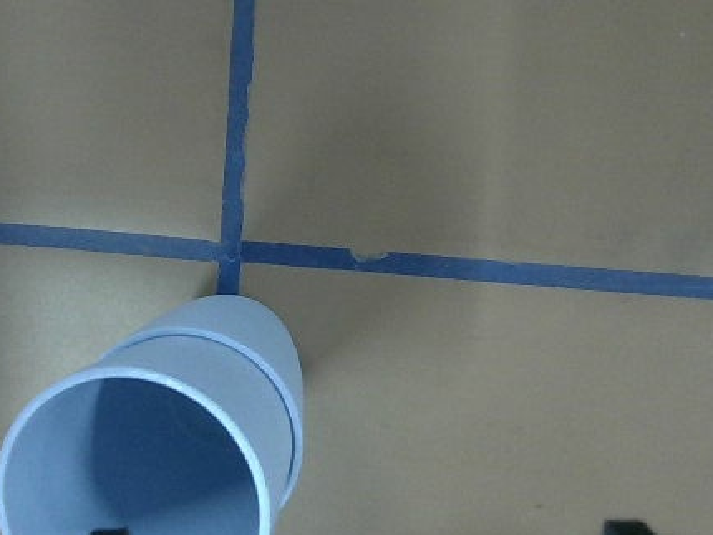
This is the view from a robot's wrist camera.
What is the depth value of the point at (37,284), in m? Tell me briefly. Close to 0.348 m.
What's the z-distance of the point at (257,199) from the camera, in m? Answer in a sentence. The depth is 0.340 m.
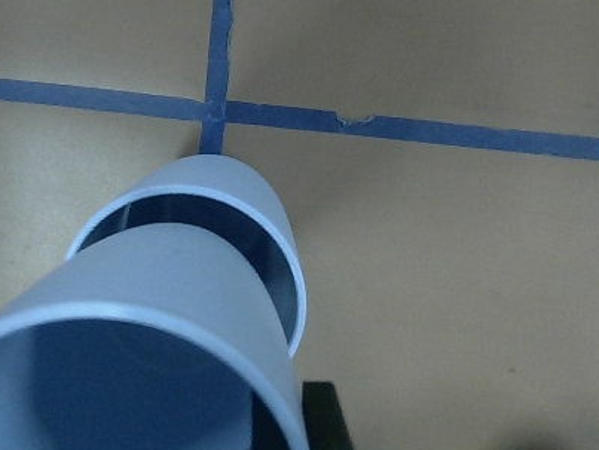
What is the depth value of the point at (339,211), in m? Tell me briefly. Close to 0.318 m.
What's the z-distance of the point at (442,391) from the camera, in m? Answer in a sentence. The depth is 0.344 m.
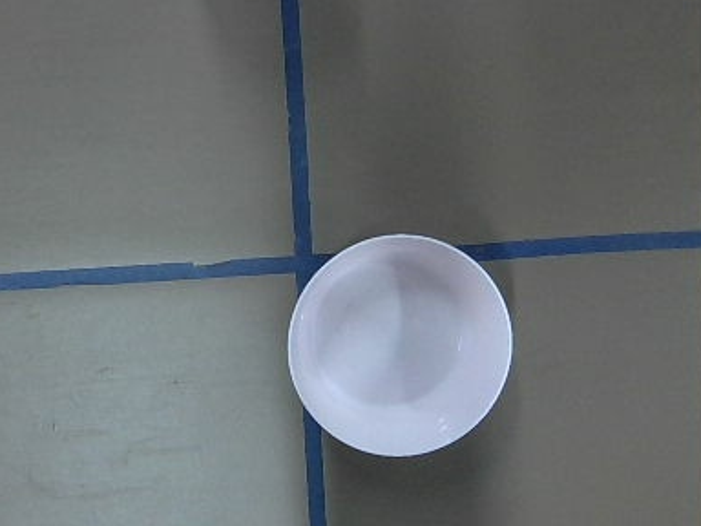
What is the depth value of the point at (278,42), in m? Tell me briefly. Close to 0.479 m.
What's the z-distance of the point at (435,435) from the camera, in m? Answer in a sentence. The depth is 0.466 m.
